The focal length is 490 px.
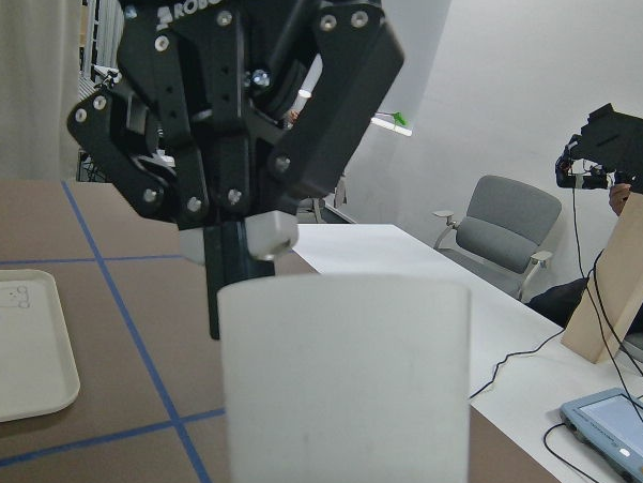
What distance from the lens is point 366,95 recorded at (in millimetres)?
160

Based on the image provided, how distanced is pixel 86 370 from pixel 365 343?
1.871 feet

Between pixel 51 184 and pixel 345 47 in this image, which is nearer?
pixel 345 47

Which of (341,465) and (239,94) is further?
(239,94)

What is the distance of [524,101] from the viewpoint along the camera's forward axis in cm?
259.9

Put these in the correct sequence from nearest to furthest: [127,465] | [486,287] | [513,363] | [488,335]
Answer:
[127,465], [513,363], [488,335], [486,287]

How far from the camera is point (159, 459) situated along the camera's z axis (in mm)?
500

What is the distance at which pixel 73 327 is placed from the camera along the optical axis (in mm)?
660

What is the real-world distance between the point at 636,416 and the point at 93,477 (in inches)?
36.98

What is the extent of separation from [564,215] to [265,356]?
2650 mm

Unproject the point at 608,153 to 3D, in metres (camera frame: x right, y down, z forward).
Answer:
(0.656, -0.201, 1.132)

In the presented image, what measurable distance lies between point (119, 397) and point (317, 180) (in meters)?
0.50

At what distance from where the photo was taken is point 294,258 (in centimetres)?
104.7

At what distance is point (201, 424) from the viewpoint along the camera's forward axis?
1.829ft

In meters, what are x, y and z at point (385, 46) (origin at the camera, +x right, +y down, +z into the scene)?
(0.020, -0.061, 0.155)

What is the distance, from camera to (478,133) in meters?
2.83

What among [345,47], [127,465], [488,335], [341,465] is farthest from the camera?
[488,335]

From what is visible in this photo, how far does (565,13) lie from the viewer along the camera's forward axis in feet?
7.94

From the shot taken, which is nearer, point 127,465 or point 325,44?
point 325,44

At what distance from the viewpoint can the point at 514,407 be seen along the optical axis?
3.025 ft

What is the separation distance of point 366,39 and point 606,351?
1235 millimetres

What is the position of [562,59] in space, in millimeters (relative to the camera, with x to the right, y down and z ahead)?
(1190, -900, 2442)

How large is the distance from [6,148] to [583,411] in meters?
1.69
